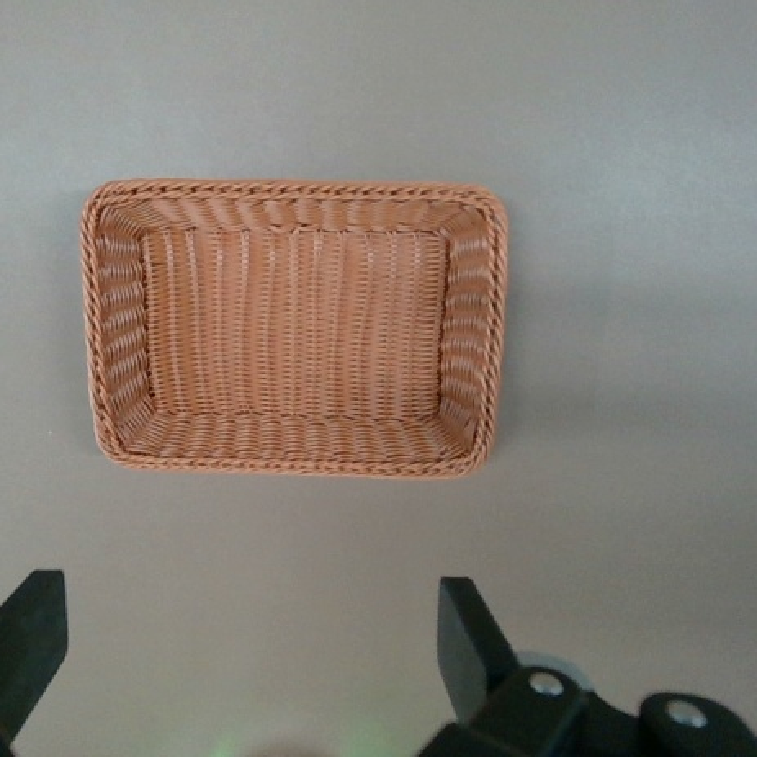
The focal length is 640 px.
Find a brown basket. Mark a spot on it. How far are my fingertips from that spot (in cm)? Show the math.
Where the fingertips would meet: pixel (253, 611), depth ~ 16.4 cm
Brown basket: pixel (304, 327), depth ~ 58.5 cm
Ahead = object depth - fingertip depth = 58.5 - 16.4 = 42.1 cm
Right of the fingertips ~ 2.1 cm
Down from the fingertips ~ -10.3 cm
Straight-line distance = sqrt(ahead**2 + right**2 + down**2) = sqrt(42.1**2 + 2.1**2 + (-10.3)**2) = 43.4 cm
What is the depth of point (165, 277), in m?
0.58
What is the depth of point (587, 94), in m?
0.54
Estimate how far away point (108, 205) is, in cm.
51.3
